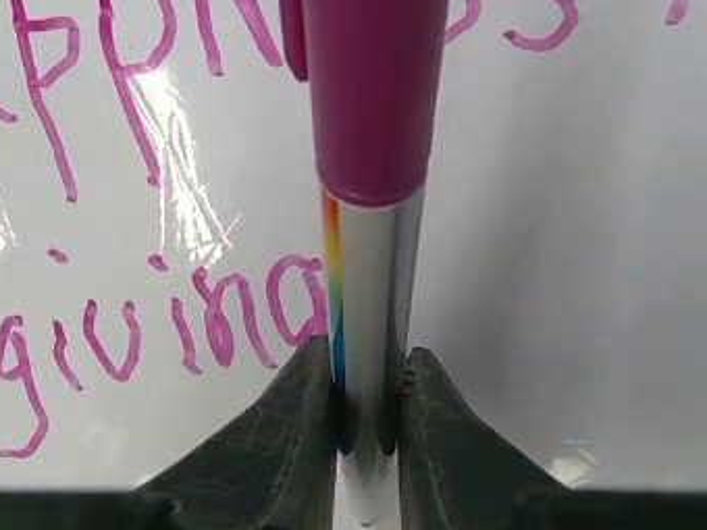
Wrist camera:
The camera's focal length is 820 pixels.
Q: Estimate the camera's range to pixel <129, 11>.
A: around 0.154m
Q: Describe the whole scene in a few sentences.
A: A marker with a magenta cap and a pale barrel is held upright between two dark gripper fingers. Behind it is a shiny white surface with pink handwriting, partly cut off by the frame and partly hidden by the marker. Bright glare reflects off the surface in a few spots.
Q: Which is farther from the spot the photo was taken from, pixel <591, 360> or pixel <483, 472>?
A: pixel <591, 360>
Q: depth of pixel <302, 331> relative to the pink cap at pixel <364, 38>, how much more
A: around 0.111m
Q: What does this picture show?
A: A dark two-fingered gripper holds a magenta-capped marker in front of a white surface with pink handwriting on it.
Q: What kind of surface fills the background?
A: A glossy whiteboard-like surface
